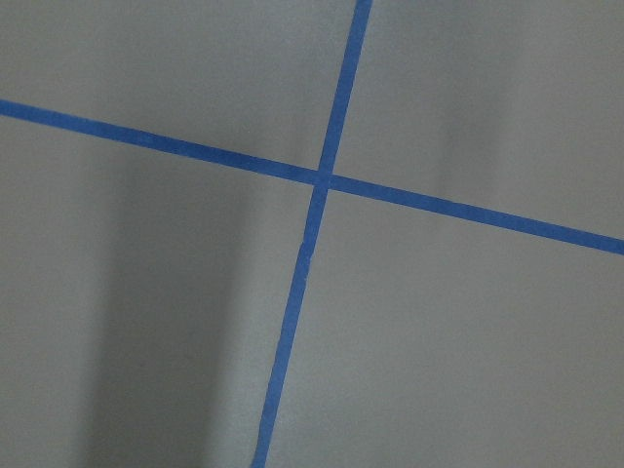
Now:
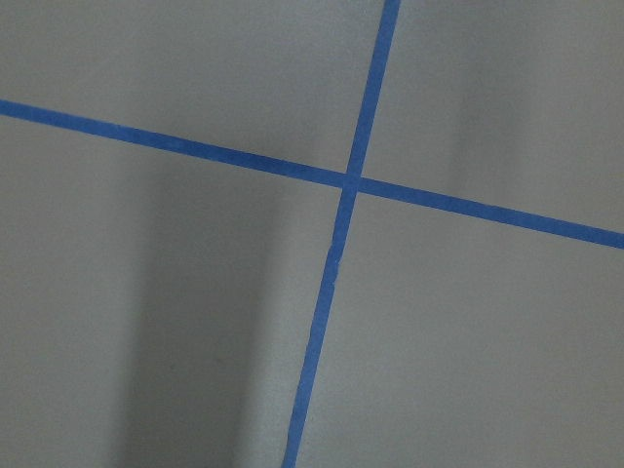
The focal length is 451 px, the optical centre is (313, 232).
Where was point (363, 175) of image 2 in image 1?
[334, 172]
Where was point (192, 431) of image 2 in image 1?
[162, 428]
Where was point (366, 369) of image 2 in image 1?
[336, 364]
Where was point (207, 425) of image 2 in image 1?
[177, 422]
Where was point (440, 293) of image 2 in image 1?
[409, 290]
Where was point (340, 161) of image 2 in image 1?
[312, 158]
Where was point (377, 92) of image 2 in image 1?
[349, 90]
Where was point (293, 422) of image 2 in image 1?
[264, 418]
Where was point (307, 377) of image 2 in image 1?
[278, 373]
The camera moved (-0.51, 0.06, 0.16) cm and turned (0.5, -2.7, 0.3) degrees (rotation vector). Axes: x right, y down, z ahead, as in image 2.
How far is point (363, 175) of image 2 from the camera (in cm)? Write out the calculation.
Same point in image 1: (334, 172)
Lens distortion: small
Without the rotation = (334, 172) rotated by (-0.5, 2.7, -0.3) degrees = (355, 176)
Parallax in x = 355 - 363 = -8 px, too small to triangulate
Estimated depth ~ 30.0 cm
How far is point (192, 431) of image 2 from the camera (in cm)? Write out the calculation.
Same point in image 1: (162, 428)
Lens distortion: small
Without the rotation = (162, 428) rotated by (-0.5, 2.7, -0.3) degrees = (186, 431)
Parallax in x = 186 - 192 = -6 px, too small to triangulate
Estimated depth ~ 31.6 cm
